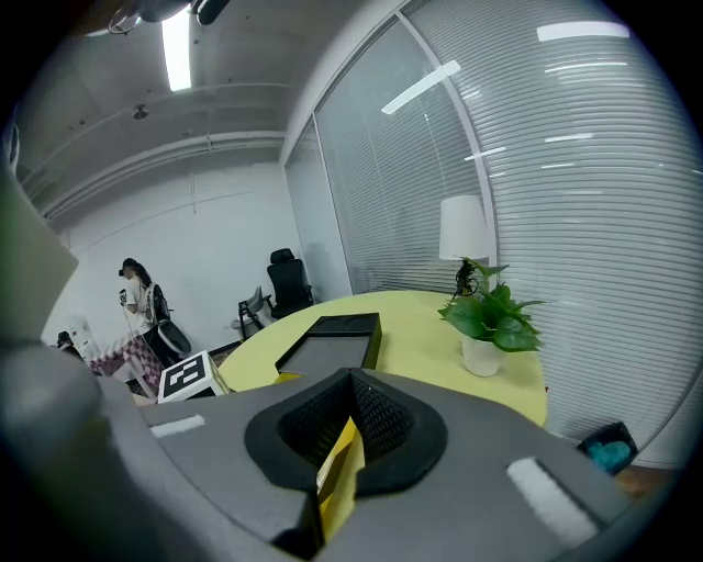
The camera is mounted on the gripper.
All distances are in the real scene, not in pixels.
distant one of the spot at <478, 307>, the spot at <420, 248>: the spot at <420, 248>
the spot at <420, 248> to the spot at <478, 307> straight line: 633 millimetres
camera-to-spot at <444, 343> distance: 402 millimetres
extra depth of the spot at <393, 272> over the spot at <346, 315>: 500 millimetres
